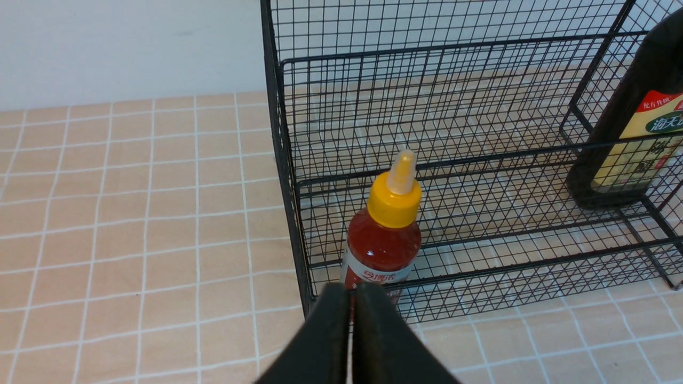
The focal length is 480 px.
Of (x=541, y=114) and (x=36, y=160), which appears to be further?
(x=541, y=114)

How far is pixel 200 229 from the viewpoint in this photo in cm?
47.9

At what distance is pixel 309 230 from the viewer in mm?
485

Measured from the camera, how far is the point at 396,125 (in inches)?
23.28

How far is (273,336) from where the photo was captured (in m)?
0.414

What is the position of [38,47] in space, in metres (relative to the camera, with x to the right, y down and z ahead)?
(-0.323, -0.159, 0.511)

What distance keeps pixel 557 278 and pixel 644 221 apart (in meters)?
0.149

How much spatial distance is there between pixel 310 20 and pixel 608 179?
351 mm

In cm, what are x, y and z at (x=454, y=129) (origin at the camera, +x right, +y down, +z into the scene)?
(13.7, -8.5, 59.4)

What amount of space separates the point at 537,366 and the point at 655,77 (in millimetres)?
257

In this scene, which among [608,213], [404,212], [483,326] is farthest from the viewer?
[608,213]

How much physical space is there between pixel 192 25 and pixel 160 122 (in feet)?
0.388

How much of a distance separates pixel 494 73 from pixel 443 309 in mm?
369

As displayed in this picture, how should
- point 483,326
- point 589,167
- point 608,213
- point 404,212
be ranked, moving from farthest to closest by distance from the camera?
point 608,213 > point 589,167 > point 483,326 > point 404,212

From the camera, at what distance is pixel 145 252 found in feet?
1.508

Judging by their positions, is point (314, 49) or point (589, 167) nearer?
point (589, 167)

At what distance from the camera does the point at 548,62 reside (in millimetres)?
690

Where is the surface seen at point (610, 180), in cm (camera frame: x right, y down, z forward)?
(26.3, -1.8, 47.6)

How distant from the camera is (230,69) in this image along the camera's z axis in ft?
1.903

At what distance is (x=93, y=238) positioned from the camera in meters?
0.465

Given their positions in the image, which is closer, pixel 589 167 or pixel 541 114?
pixel 589 167

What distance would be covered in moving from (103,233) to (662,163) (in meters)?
0.540

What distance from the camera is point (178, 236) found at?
1.550ft
